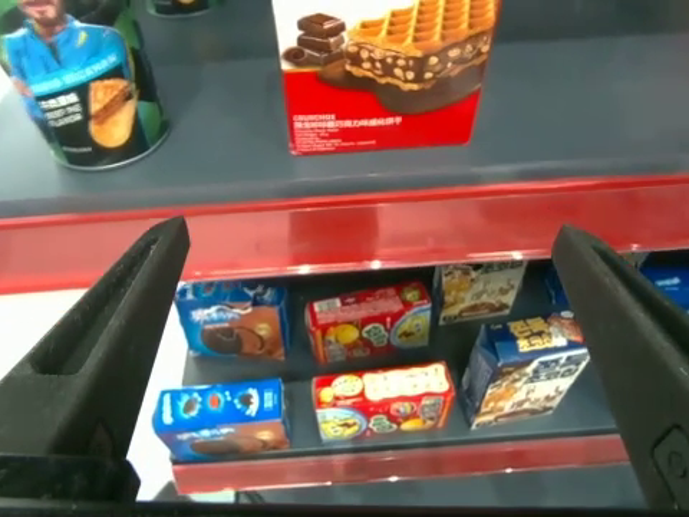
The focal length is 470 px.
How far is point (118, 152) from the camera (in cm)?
24.0
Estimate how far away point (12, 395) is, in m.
0.074
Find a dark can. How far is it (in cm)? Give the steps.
Position in the image: (82, 86)
Opposite edges: (22, 95), (136, 27)
Size in pixels = √((136 - 22)² + (95 - 27)²) = 133 px
Actual size ≈ 6.2 cm
Depth = focal length · actual size / size in pixels = 470 · 6.2 / 133 = 21.9 cm
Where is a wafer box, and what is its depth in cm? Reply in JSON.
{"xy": [385, 72], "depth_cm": 21.1}
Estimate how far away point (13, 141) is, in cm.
26.1
